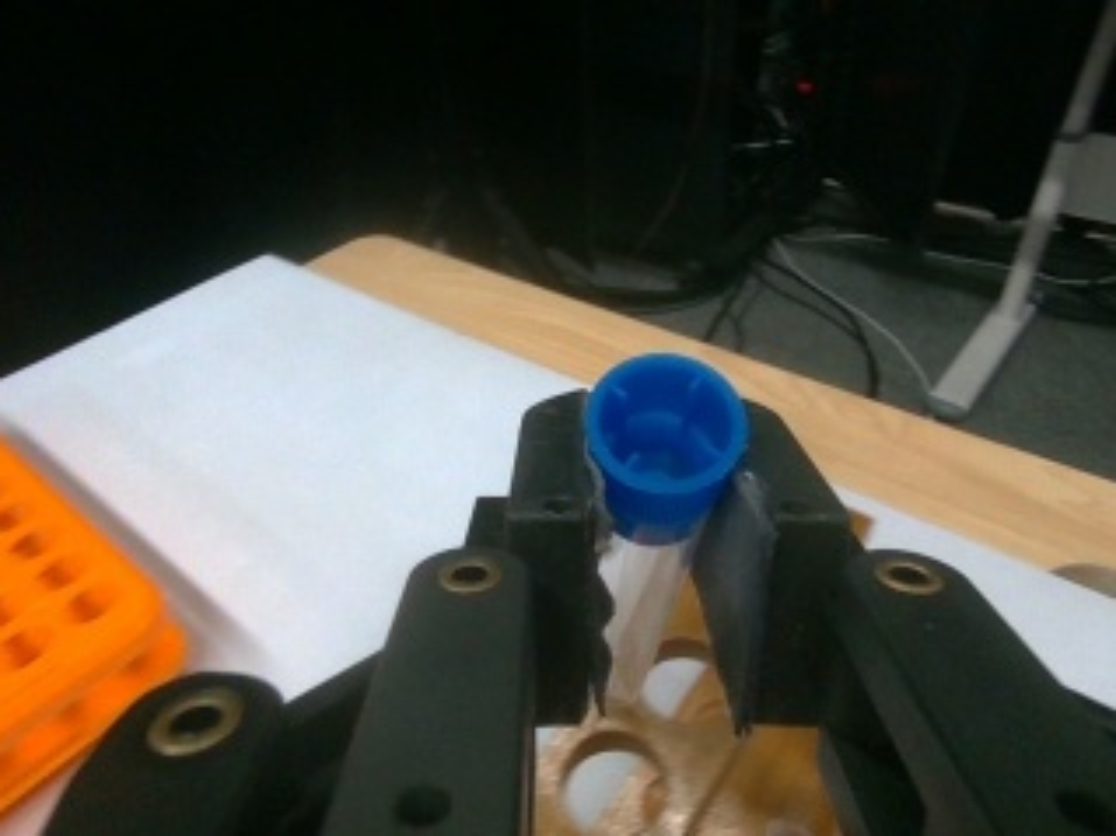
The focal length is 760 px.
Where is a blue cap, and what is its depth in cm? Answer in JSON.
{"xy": [666, 411], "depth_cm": 9.4}
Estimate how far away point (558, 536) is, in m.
0.075
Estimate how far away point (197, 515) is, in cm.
35.2
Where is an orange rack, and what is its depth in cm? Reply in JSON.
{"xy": [1, 627], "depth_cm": 24.6}
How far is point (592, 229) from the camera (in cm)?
164.4
